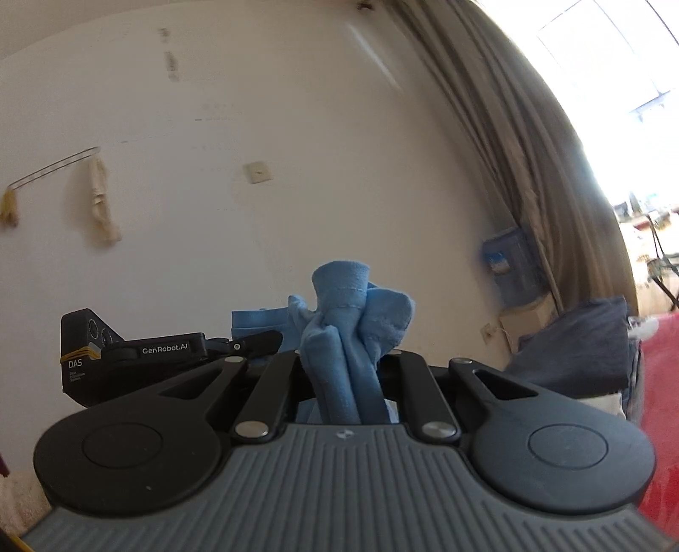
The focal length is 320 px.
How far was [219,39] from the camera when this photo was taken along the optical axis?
4.374 feet

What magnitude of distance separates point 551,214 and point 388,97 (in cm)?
114.8

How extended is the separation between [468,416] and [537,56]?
2.701 m

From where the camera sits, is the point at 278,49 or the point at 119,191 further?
the point at 278,49

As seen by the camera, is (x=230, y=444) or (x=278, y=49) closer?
(x=230, y=444)

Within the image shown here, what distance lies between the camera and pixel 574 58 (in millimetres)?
1561

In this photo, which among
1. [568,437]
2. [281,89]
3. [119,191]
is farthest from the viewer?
[281,89]

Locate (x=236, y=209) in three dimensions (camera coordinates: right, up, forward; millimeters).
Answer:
(-419, 216, 1162)

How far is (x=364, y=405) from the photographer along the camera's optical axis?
85 mm

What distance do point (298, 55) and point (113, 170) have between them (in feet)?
3.851

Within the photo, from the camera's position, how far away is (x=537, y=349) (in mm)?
432

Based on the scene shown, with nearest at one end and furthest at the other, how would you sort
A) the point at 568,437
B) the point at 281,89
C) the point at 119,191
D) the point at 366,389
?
the point at 568,437 < the point at 366,389 < the point at 119,191 < the point at 281,89

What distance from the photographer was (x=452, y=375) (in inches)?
3.37

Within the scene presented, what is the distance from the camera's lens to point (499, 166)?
146.6 centimetres

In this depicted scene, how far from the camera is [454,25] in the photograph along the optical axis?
1319 mm

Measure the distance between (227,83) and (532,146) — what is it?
5.050ft

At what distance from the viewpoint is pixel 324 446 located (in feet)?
0.181

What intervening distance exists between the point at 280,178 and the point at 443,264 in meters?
0.895

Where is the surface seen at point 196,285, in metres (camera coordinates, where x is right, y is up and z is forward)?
(-0.524, -0.068, 1.029)

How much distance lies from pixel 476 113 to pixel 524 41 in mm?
1145

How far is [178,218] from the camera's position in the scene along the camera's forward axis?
1.055m

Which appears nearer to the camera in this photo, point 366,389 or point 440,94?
point 366,389

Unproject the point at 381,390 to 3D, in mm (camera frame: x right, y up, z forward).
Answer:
(11, -38, 92)
